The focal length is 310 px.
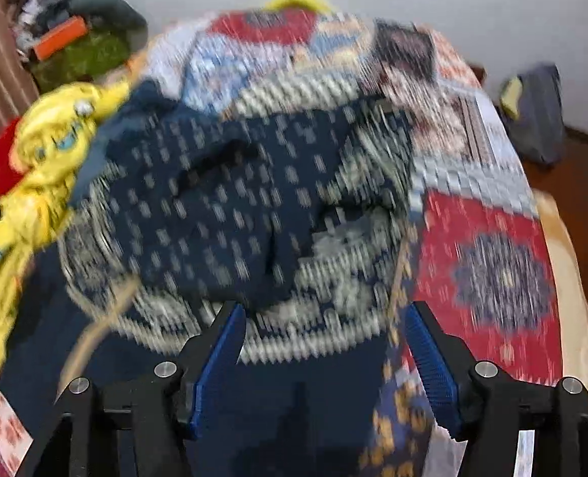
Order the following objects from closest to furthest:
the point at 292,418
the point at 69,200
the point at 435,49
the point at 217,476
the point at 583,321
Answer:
1. the point at 217,476
2. the point at 292,418
3. the point at 583,321
4. the point at 69,200
5. the point at 435,49

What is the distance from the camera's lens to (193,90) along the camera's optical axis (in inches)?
21.78

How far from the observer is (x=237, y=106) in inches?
19.52

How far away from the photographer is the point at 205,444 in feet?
0.537

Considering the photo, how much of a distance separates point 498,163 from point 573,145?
4.807ft

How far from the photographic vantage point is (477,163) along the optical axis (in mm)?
388

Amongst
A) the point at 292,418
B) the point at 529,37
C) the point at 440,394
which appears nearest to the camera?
the point at 440,394

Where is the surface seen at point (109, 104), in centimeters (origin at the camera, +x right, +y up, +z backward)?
(-37.4, 26.2, -50.2)

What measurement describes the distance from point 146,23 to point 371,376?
5.891ft

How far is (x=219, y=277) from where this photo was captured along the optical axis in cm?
24.8

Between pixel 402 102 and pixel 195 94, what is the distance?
1.299 feet

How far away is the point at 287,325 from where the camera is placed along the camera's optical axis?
239 millimetres

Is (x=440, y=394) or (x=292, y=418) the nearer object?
(x=440, y=394)

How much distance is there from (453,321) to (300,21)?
2.341 feet

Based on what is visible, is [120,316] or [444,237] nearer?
[120,316]

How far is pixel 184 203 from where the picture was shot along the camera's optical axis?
0.293m

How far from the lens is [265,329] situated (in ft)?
0.774

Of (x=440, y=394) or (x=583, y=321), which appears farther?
(x=583, y=321)

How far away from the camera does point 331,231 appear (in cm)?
29.8

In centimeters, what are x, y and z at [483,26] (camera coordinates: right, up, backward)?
(78.7, 91.7, -92.1)

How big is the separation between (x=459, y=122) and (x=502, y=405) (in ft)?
1.722

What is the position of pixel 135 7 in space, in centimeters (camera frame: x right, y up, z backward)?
(-86.4, 117.9, -113.8)

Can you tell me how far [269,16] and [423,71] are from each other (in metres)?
0.393
